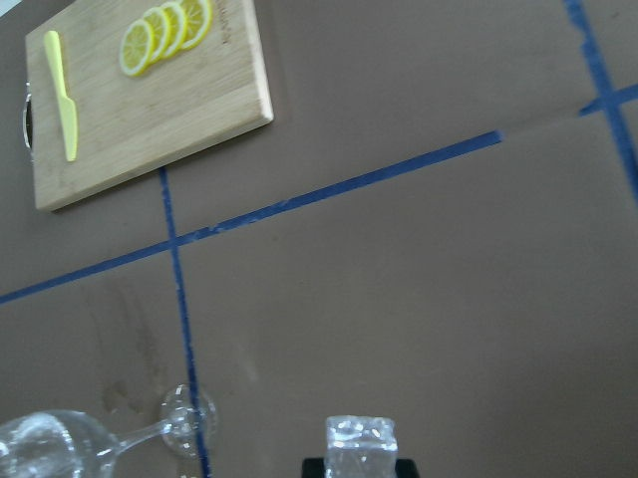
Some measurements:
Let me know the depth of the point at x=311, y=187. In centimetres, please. approx. 40.6 centimetres
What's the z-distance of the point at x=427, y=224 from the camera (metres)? approx. 0.357 metres
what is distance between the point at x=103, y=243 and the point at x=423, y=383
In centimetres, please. approx. 38.0 centimetres
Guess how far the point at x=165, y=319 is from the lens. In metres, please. approx. 0.466 metres
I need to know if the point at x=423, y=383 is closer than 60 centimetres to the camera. yes
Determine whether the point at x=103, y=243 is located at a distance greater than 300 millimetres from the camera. yes
